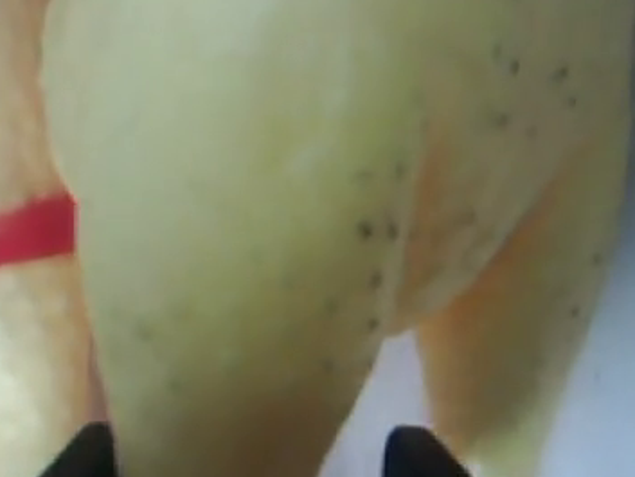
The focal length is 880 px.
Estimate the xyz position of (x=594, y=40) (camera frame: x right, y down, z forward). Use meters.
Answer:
(0.032, -0.023, 0.107)

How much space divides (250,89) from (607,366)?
0.095 meters

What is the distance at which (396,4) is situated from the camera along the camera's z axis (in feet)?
0.270

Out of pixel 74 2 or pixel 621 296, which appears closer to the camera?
pixel 74 2

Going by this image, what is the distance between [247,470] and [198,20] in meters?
0.047

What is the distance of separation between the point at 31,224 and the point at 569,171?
81mm

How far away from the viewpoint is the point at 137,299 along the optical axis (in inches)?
3.51

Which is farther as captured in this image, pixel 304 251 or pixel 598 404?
pixel 598 404

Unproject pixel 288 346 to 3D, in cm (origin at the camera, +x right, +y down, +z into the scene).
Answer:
(-0.3, 1.1, 8.8)

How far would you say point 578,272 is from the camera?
12.7cm

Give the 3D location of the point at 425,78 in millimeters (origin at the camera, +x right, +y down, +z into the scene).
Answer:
(10, -15, 85)

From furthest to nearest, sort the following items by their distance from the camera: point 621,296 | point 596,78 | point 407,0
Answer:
1. point 621,296
2. point 596,78
3. point 407,0

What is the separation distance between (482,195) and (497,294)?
29 millimetres

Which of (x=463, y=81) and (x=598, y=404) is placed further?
(x=598, y=404)

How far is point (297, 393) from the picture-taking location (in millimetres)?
91

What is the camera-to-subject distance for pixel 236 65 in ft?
0.265

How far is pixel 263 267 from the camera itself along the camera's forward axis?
0.277 feet

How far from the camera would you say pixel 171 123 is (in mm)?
84

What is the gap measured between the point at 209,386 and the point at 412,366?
0.081 meters

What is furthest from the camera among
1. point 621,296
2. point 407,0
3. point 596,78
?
point 621,296

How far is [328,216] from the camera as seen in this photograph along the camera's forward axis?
3.28 inches

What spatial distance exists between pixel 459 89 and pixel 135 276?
37mm

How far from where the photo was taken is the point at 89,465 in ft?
0.328
